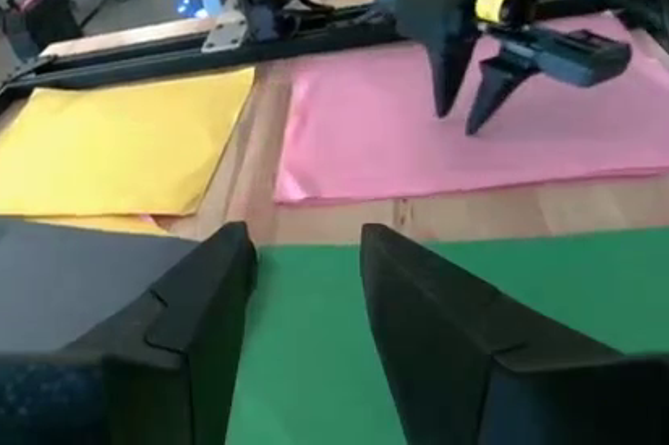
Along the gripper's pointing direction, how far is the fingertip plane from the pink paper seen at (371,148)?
322 mm.

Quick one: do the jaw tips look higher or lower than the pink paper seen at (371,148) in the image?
Lower.

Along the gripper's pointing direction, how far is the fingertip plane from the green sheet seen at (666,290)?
143 mm.

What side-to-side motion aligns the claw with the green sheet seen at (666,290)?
207 mm to the right.

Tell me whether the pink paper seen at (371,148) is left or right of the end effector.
Right.

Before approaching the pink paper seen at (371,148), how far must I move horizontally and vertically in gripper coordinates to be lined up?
81 mm to the right / 87 mm down.

